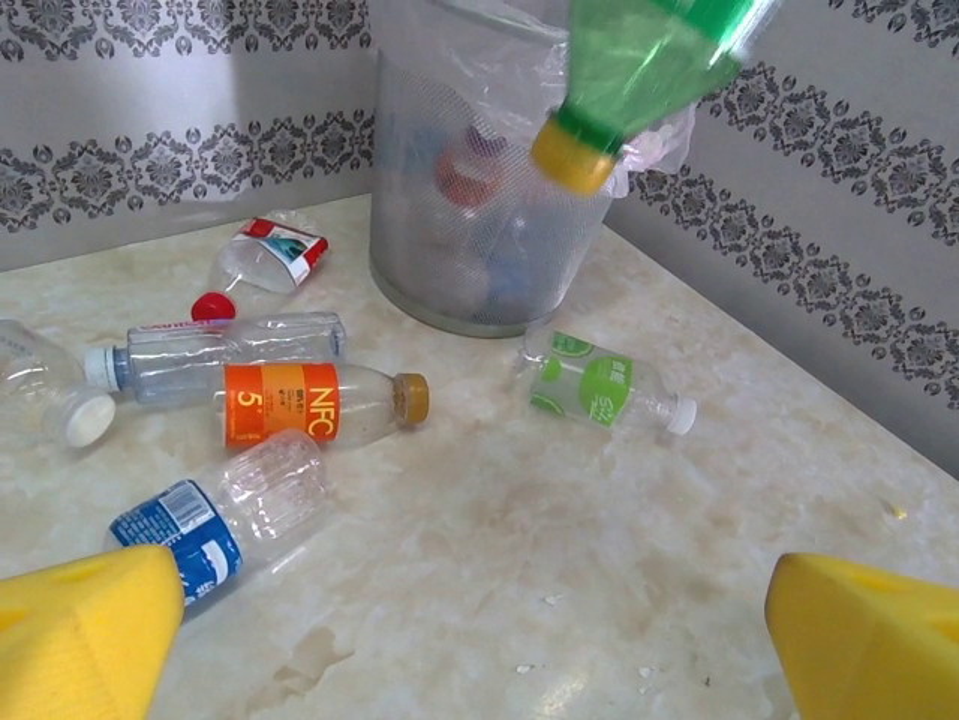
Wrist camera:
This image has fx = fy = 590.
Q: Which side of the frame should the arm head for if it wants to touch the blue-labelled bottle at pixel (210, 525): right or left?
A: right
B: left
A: B
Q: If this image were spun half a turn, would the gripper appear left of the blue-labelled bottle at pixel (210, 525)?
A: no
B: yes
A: B
